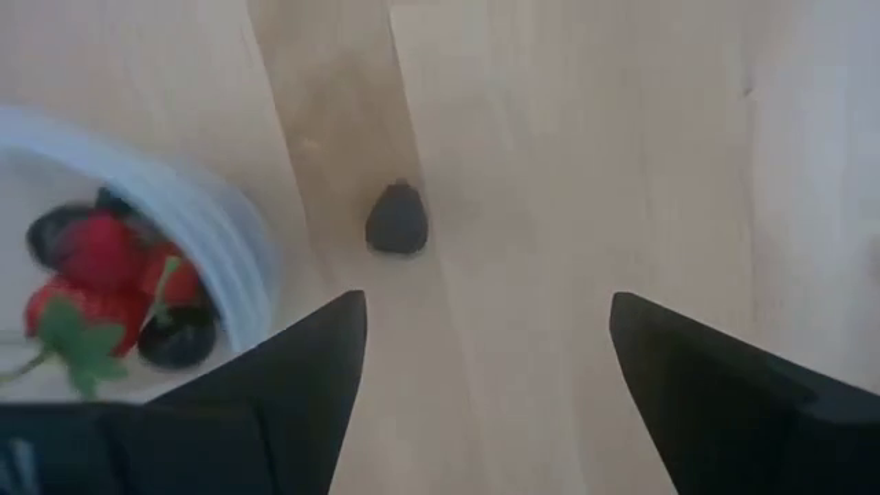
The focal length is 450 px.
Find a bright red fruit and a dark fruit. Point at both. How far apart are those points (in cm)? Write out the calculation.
Bright red fruit: at (102, 263), depth ≈ 13.6 cm
Dark fruit: at (175, 343), depth ≈ 15.0 cm
Offset in the image plane ≈ 3.1 cm
Depth offset = 15.0 − 13.6 = 1.4 cm
Total distance = √(offset in the image plane² + depth offset²) = √(3.1² + 1.4²) = 3.4 cm
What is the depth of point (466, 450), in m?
0.205
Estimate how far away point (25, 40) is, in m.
0.145
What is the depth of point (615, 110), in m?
0.180
